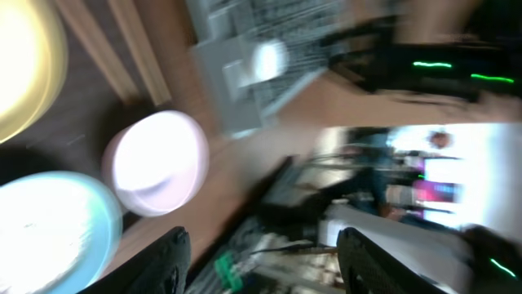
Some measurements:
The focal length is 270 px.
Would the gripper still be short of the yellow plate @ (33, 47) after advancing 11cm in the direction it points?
Yes.
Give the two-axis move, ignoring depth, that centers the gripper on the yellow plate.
Left: 20.8cm, up: 4.9cm.
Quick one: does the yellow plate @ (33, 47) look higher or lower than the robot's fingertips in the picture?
Higher.
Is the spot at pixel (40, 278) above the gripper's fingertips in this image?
No.
